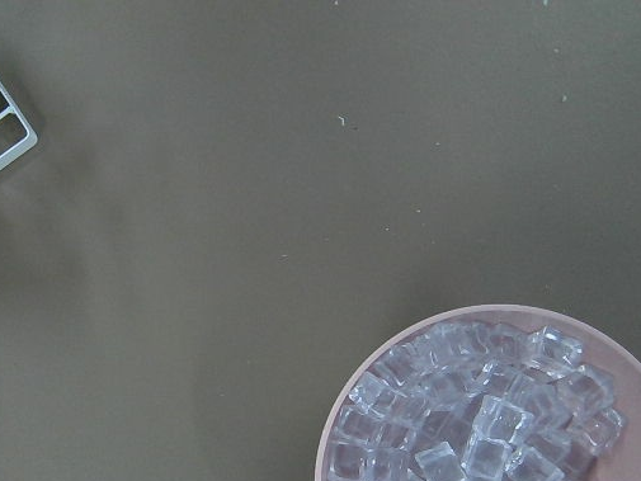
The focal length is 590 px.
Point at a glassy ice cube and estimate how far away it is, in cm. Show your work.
Position in the image: (499, 419)
Edge pixels: (477, 413), (531, 428)
Size in pixels = sqrt((531 - 477)^2 + (428 - 413)^2) = 56 px
Actual size: about 3.2 cm
Depth = focal length * actual size / size in pixels = 590 * 3.2 / 56 = 33.7 cm
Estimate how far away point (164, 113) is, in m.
0.435
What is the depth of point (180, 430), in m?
0.423
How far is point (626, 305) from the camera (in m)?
0.403
